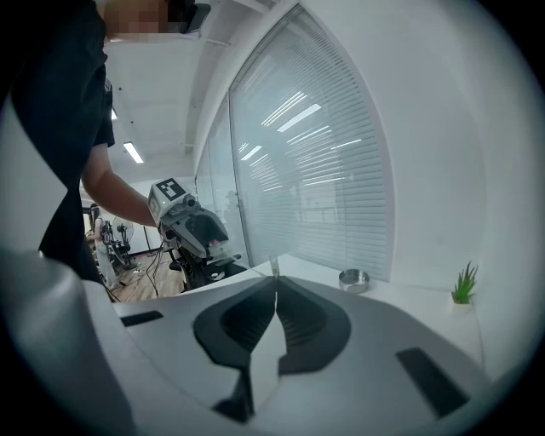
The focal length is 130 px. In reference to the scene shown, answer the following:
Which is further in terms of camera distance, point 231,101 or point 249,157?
point 231,101

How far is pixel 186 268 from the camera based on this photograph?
915 millimetres

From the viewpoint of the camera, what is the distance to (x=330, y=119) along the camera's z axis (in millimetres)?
403

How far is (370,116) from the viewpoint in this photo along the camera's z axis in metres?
0.296

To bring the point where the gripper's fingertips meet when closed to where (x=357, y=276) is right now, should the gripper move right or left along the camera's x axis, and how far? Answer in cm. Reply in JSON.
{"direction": "right", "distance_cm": 29.1}

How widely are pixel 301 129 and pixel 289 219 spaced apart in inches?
17.53

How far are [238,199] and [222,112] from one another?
1.071m

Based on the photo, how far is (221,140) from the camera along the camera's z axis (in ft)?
4.169

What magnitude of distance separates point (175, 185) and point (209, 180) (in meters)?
2.025

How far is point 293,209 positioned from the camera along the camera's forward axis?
0.642 meters

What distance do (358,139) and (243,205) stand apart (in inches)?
35.79

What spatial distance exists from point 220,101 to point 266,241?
1.697 meters

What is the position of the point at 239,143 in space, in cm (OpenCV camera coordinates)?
(-29.0, -58.1, 95.0)

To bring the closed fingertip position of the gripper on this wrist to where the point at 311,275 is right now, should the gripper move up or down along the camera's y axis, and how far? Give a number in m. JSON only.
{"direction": "down", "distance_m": 0.186}

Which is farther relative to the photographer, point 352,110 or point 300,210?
point 300,210

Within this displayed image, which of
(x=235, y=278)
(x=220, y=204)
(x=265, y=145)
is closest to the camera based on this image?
(x=235, y=278)

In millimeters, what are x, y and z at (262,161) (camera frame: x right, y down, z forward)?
(-79, -333, 764)

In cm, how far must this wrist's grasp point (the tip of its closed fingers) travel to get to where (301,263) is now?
52.6

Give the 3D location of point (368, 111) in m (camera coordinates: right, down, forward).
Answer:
(0.302, -0.337, 0.293)

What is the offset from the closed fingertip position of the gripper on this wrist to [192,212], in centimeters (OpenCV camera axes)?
(-18.1, -5.8, 15.7)

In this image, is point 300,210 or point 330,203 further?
point 300,210

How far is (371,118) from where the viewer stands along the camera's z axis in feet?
0.966

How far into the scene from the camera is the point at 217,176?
1525 millimetres

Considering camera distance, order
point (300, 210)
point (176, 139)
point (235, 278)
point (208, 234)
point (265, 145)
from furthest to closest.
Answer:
point (176, 139) > point (265, 145) > point (300, 210) > point (235, 278) > point (208, 234)

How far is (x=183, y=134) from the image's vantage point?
277.9cm

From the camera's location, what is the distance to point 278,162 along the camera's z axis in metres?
0.660

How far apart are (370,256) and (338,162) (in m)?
0.365
